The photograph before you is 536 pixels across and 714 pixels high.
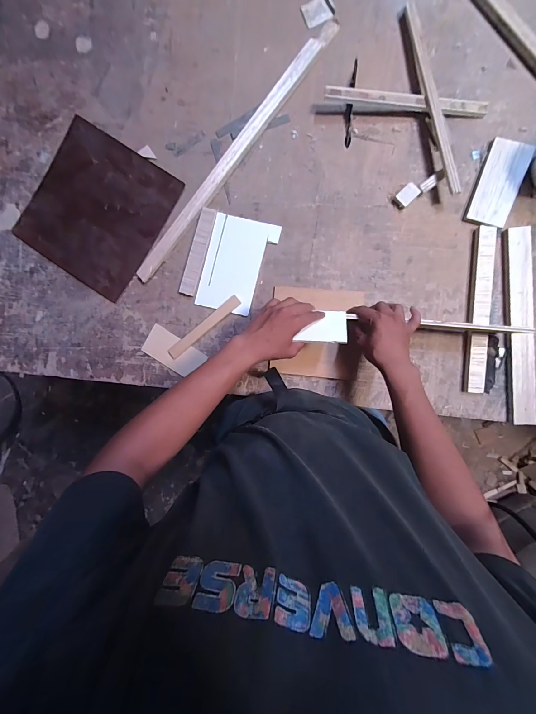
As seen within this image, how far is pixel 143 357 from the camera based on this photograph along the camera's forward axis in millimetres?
685

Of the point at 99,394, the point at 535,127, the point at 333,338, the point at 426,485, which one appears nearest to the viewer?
the point at 426,485

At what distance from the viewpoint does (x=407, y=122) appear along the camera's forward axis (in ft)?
1.990

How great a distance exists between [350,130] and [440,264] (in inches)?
13.14

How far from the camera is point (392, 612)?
0.168 metres

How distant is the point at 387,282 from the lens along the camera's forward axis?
0.621 meters

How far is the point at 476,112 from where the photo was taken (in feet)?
1.914

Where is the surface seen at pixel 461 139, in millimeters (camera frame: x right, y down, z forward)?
(388, -437, 597)

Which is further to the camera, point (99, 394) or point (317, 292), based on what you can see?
point (99, 394)

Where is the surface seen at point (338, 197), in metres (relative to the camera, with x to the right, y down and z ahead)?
(0.148, -0.336, 0.625)

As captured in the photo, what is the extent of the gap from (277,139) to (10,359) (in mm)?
809

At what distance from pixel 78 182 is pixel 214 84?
0.370m

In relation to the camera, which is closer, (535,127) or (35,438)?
(535,127)

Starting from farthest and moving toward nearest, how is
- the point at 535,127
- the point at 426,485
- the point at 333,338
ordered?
the point at 535,127 → the point at 333,338 → the point at 426,485

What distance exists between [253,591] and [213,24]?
966 millimetres

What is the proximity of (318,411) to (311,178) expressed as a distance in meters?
0.496

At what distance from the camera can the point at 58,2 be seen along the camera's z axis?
67.1cm

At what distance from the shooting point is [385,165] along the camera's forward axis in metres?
0.616

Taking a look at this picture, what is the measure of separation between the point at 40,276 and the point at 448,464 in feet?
2.929

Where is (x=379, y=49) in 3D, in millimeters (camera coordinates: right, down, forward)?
(229, -631, 611)

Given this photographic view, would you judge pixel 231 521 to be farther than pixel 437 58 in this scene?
No

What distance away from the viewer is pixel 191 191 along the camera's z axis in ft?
2.134

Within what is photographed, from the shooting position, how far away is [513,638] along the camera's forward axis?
17.7 cm
